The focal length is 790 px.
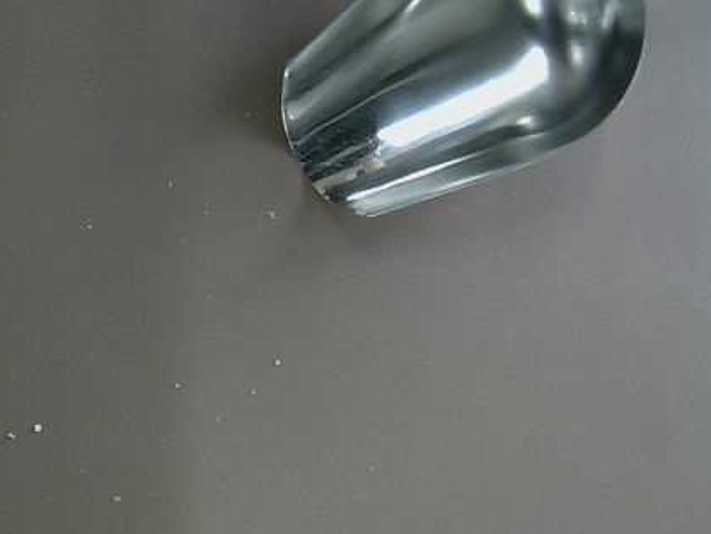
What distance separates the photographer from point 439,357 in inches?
13.54

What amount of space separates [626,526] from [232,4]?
11.30 inches

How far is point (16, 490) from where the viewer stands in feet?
1.093

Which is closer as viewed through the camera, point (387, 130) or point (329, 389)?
point (387, 130)

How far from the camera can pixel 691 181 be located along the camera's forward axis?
0.351 metres

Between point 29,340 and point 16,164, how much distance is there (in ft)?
0.240

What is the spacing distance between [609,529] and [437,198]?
0.168m

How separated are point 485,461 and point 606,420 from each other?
5.8cm

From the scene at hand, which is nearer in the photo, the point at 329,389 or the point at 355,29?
the point at 355,29

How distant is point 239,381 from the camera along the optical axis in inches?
13.34

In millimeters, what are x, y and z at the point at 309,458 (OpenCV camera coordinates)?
(-20, 83, 340)

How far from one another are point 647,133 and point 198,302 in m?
0.211

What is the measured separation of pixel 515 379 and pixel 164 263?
16.0cm

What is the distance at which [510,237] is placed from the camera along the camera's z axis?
346 millimetres

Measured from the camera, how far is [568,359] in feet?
1.140

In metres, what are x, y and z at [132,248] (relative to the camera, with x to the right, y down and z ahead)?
(-0.094, -0.008, 0.336)

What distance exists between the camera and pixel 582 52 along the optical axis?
0.312 meters

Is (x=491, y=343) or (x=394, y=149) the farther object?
(x=491, y=343)

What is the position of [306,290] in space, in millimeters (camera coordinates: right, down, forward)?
(-21, 10, 341)

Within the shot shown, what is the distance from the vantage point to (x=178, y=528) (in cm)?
33.7

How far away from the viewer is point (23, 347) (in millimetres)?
333
